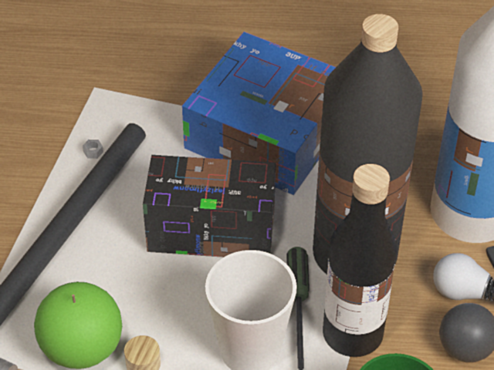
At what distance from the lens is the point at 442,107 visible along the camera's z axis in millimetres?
1450

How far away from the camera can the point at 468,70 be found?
1164mm

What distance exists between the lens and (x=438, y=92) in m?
1.466

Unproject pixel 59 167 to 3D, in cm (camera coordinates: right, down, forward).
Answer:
(-20.4, -1.9, 138.6)

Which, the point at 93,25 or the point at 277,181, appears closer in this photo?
the point at 277,181

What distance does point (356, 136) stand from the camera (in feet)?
3.680

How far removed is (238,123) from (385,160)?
23.6 centimetres

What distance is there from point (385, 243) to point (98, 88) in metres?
0.483

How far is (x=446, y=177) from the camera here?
1.280 meters

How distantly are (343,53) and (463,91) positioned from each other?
34.0 centimetres

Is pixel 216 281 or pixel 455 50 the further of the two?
pixel 455 50

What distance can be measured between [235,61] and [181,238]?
0.737 feet

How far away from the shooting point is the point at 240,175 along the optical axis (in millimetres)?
1276

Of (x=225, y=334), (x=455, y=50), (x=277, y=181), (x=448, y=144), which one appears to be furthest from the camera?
(x=455, y=50)

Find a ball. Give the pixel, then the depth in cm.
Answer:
(468, 332), 119.0 cm

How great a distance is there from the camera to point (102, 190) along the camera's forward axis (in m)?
1.346

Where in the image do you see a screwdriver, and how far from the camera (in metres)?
[302, 282], 1.263 metres

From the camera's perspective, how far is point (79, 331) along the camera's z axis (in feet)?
3.829

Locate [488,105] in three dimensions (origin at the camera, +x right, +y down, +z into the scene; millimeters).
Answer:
(222, -73, 1173)
